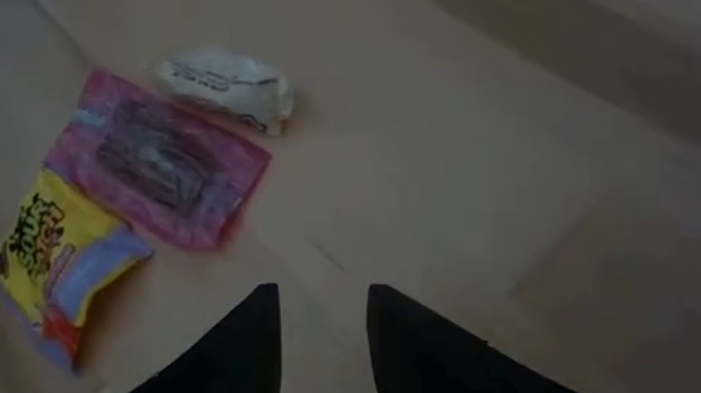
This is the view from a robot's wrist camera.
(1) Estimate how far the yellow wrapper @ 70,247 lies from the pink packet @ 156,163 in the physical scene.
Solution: 51 millimetres
